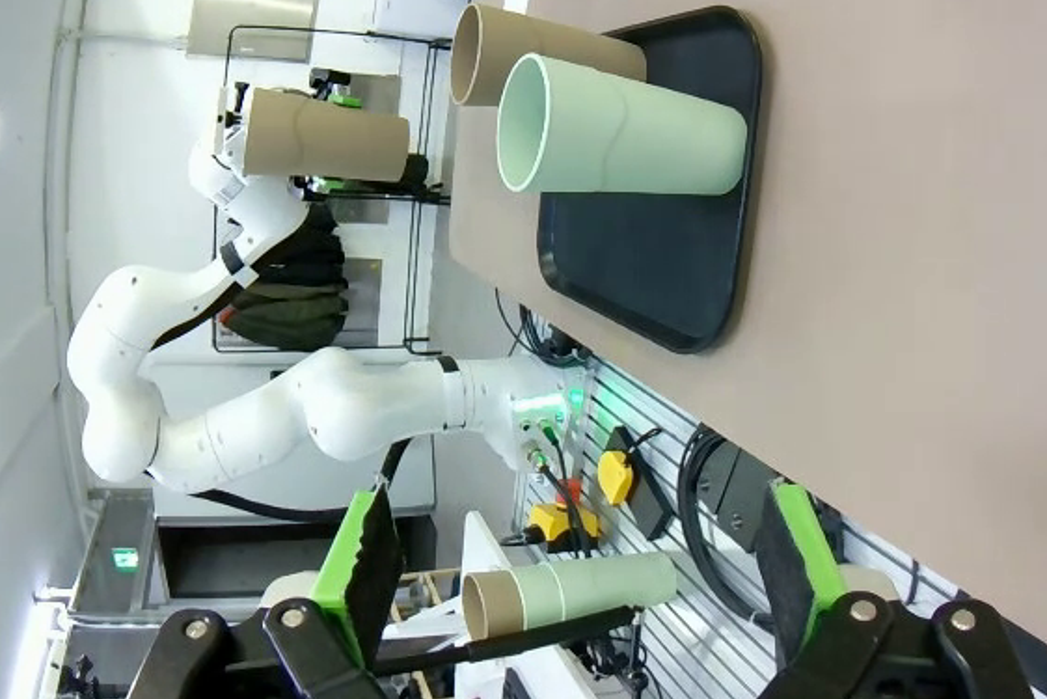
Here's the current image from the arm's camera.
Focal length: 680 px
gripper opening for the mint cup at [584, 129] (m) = 0.07
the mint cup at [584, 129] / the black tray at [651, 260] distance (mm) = 204
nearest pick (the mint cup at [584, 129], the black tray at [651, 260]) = mint cup
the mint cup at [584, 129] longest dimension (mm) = 171
